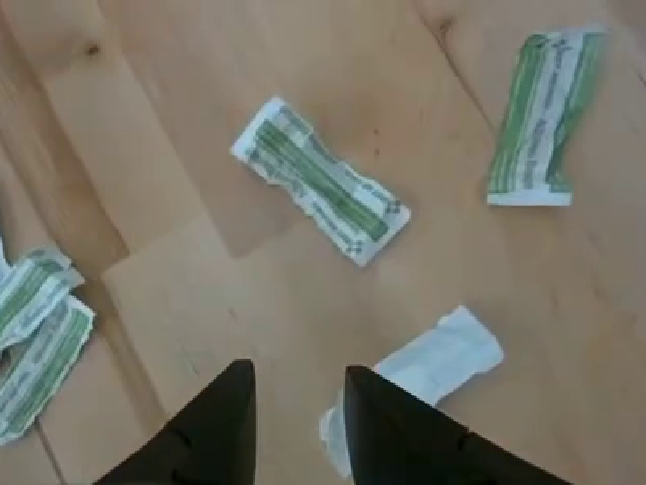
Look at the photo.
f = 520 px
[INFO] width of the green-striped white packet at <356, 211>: 1.8 cm
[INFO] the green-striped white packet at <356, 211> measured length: 5.7 cm
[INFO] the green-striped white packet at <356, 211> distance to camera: 16.1 cm
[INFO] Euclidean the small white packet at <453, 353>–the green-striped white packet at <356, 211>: 5.1 cm
